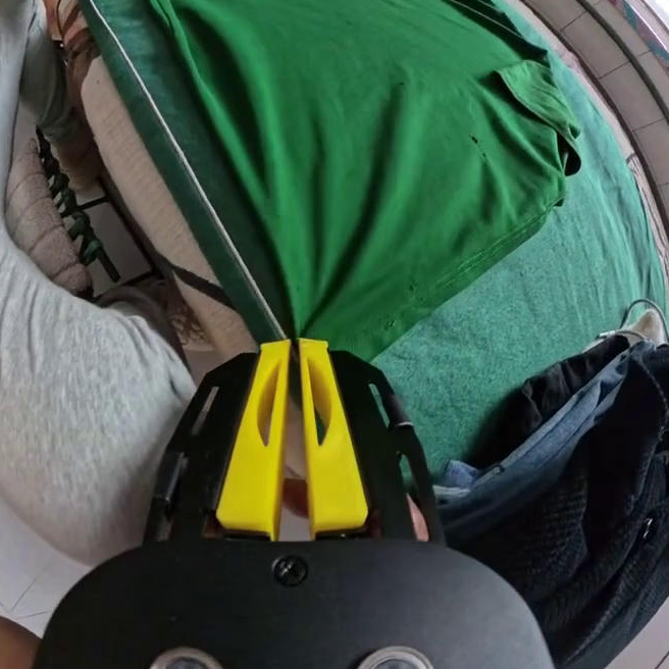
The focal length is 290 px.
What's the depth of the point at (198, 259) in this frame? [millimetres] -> About 218 mm.
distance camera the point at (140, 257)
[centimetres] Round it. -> Depth: 57 cm.
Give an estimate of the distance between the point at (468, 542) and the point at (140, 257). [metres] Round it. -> Best guess: 0.78 m.
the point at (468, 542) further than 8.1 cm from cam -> Yes
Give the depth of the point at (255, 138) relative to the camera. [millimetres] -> It's roughly 199 mm from the lens.
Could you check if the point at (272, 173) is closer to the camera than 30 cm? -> Yes
